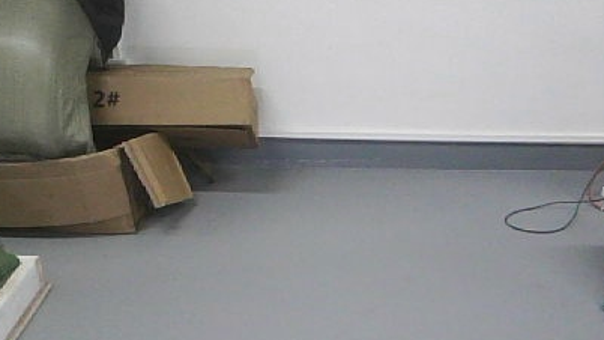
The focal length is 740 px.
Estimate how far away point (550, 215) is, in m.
2.418
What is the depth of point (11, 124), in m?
2.002
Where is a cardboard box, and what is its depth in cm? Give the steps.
Location: (200, 106)
Edges: (172, 66), (172, 145)
Apparent span = 145 - 66 = 79 px
True span ≈ 25.0 cm
Distance = focal length · true span / apparent span = 740 · 25.0 / 79 = 234.2 cm
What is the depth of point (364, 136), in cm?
267.4
